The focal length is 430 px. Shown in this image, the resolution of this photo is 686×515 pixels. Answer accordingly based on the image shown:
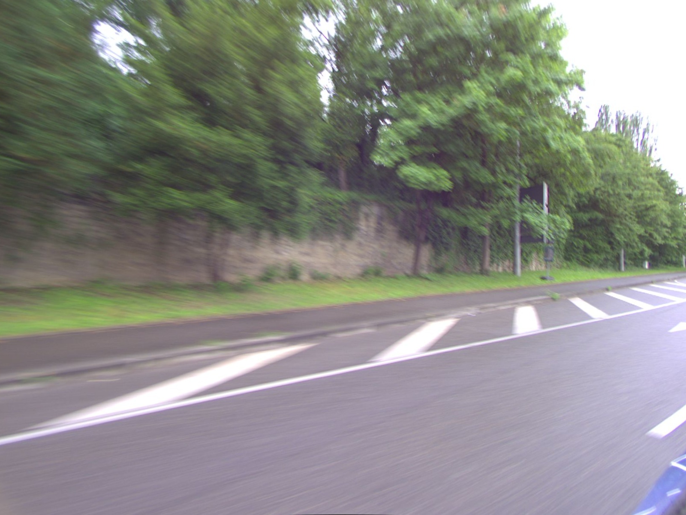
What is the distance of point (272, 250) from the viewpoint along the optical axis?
15.8 meters

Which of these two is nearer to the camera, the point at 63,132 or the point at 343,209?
the point at 63,132

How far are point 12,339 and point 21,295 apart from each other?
141 inches

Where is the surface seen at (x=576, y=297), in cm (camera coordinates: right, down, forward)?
(893, 145, 1625)

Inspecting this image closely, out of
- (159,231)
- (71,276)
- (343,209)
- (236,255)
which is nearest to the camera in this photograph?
(71,276)

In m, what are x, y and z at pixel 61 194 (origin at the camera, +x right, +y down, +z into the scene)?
(-6.95, -1.50, 10.51)

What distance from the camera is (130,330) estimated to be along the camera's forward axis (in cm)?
741

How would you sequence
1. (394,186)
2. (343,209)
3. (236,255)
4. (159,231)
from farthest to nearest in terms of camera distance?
(394,186)
(343,209)
(236,255)
(159,231)

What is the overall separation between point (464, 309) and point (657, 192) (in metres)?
40.3

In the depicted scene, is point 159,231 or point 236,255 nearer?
point 159,231

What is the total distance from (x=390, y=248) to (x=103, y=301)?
13403 mm

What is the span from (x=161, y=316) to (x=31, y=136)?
12.9ft

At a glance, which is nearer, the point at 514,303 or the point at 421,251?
the point at 514,303

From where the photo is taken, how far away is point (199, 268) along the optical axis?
13928mm

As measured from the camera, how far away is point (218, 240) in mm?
14376

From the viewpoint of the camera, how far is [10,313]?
8.19 m

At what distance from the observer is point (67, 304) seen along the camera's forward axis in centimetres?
898

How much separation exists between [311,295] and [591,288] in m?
13.2

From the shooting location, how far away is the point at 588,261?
3711 cm

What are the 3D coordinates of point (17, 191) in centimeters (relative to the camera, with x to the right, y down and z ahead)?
(-691, -136, 902)

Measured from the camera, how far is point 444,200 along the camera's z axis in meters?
25.9

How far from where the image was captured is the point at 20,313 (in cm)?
815

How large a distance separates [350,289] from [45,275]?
28.3 ft
